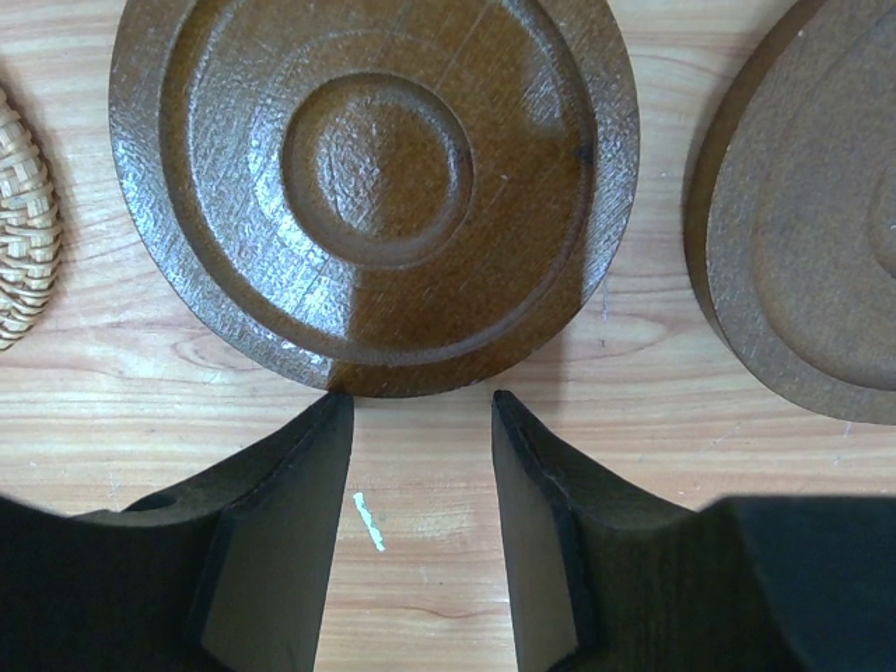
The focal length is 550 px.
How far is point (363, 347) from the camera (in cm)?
13.1
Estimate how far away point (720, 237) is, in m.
0.114
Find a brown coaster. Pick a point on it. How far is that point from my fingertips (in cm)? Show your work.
Where the fingertips would meet: pixel (420, 404), depth ≈ 14.9 cm
Brown coaster: pixel (381, 192), depth ≈ 11.7 cm
Ahead = object depth - fingertip depth = 11.7 - 14.9 = -3.2 cm
Right of the fingertips ≈ -0.7 cm
Down from the fingertips ≈ -5.0 cm
Distance = √(ahead² + right² + down²) = √((-3.2)² + (-0.7)² + (-5.0)²) = 6.0 cm
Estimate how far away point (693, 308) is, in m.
0.134
